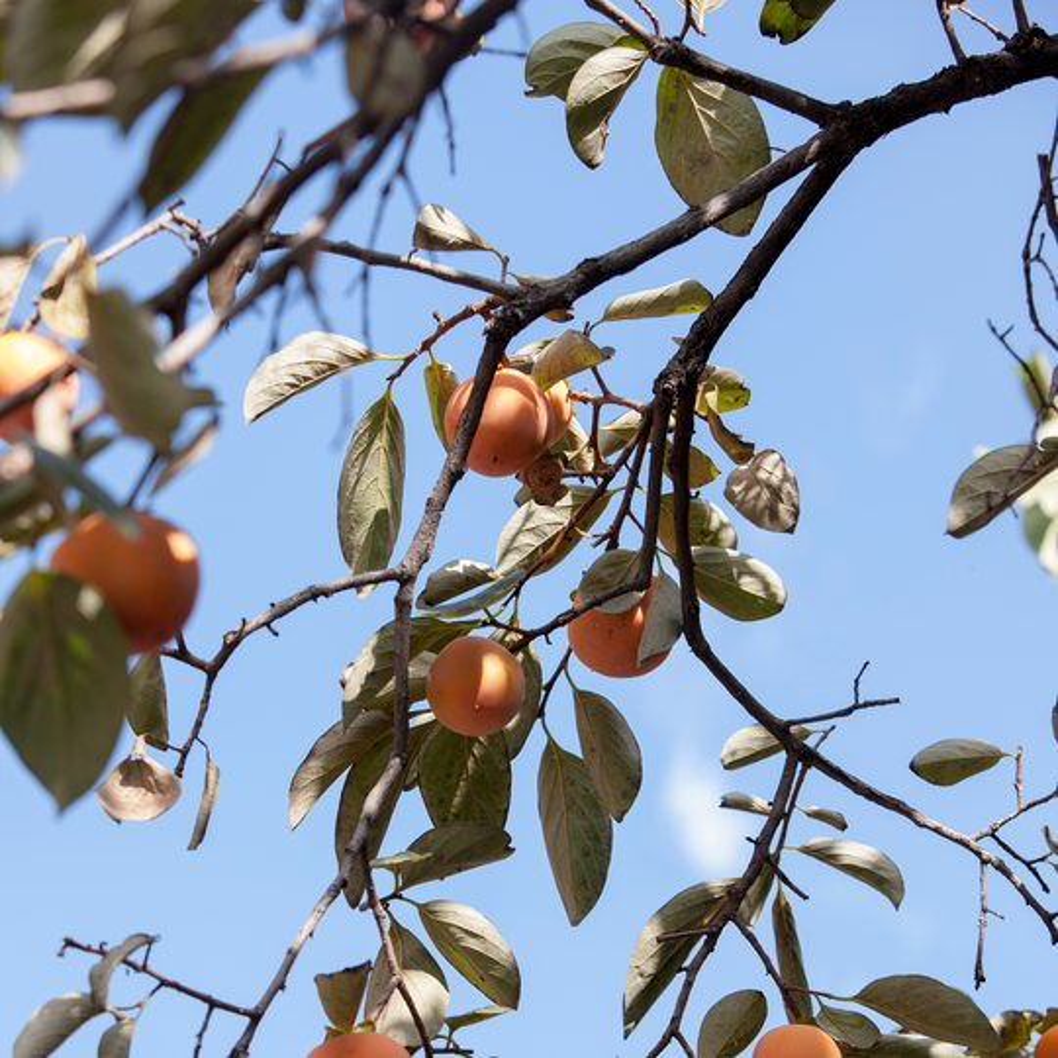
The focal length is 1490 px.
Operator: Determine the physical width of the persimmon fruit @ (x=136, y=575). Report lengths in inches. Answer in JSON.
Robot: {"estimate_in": 2.3}
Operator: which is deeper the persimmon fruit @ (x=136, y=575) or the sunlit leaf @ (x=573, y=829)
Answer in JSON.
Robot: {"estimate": "sunlit leaf"}
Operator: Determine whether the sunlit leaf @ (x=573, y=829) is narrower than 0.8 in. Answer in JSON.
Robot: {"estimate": false}
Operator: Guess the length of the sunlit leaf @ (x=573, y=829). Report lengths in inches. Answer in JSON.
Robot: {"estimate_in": 4.7}
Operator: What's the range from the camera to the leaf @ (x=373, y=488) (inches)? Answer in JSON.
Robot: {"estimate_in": 39.3}
